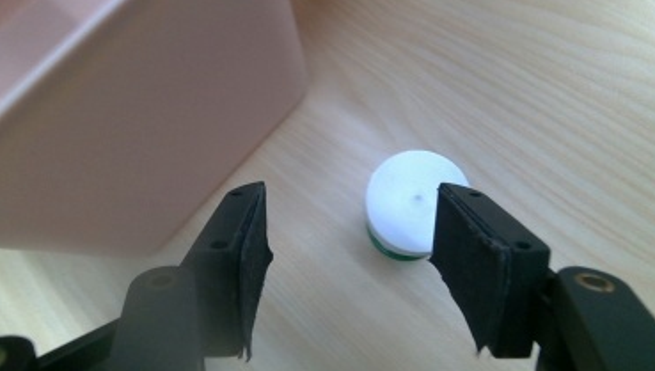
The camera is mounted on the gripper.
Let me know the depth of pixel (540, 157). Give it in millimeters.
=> Pixel (540, 157) sits about 197 mm away.
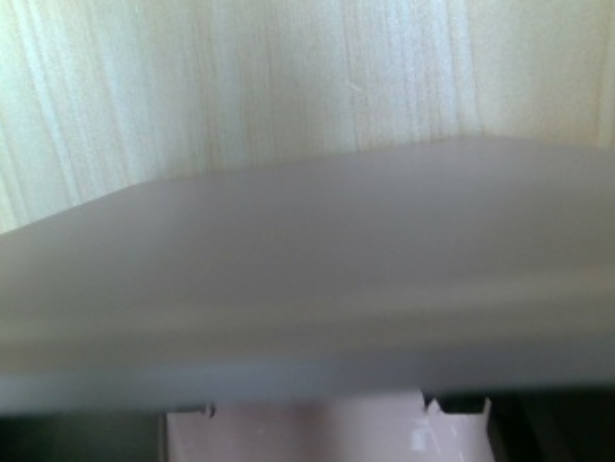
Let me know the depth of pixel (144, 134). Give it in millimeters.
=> Pixel (144, 134) sits about 147 mm away.
